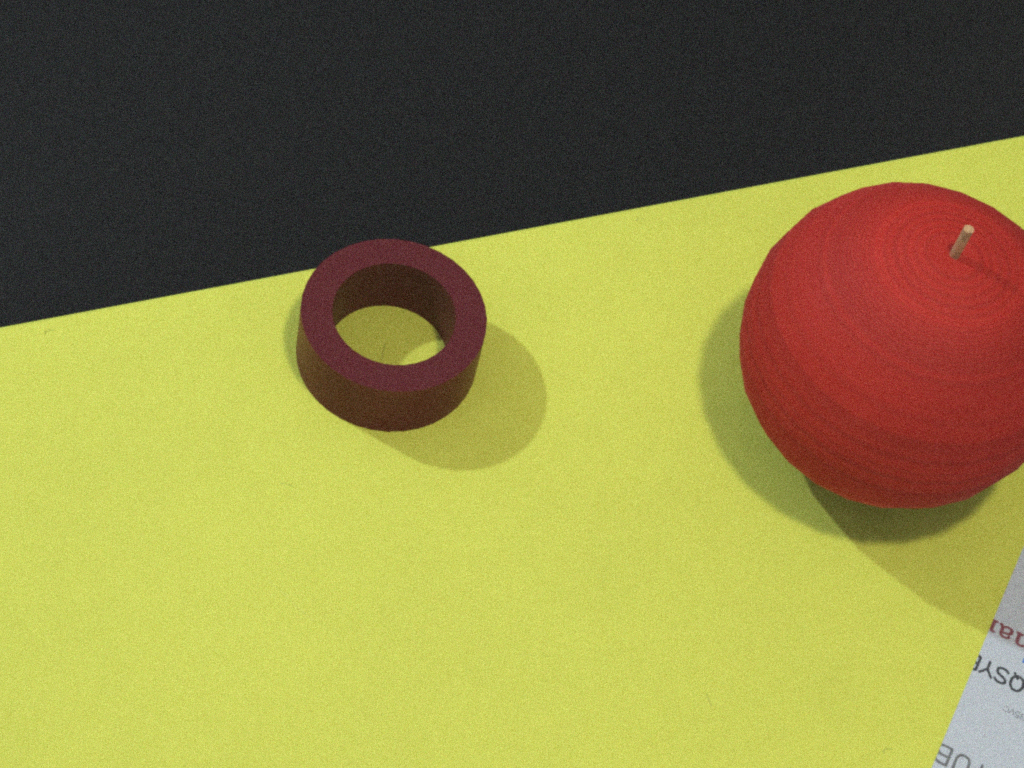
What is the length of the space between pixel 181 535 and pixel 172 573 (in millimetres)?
11

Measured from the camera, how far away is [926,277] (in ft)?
1.554

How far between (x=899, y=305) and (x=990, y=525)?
88 millimetres

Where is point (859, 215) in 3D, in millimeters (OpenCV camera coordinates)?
(85, -41, 488)

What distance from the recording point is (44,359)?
1.684ft

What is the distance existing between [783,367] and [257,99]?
4.099ft

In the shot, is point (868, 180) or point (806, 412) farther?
point (868, 180)

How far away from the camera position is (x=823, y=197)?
0.584m

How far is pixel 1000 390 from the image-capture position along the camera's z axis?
473mm

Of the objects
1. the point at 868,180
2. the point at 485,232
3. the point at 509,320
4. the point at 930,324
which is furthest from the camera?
the point at 485,232

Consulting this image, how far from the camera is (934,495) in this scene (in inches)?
19.33

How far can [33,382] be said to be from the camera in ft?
1.670

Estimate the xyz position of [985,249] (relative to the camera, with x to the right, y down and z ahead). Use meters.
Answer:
(0.114, -0.032, 0.481)

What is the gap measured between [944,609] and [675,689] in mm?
77

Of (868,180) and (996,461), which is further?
(868,180)

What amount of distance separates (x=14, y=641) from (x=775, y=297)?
0.200 meters

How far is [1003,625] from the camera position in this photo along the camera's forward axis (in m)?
0.513

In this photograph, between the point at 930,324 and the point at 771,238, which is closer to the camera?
the point at 930,324

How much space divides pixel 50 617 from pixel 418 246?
0.136 m

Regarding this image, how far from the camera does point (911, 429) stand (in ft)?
1.554

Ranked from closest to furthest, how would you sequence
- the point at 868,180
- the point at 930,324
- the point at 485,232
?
the point at 930,324 → the point at 868,180 → the point at 485,232

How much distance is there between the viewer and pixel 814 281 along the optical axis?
48.2cm

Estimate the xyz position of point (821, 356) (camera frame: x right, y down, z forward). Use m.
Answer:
(0.074, -0.007, 0.477)
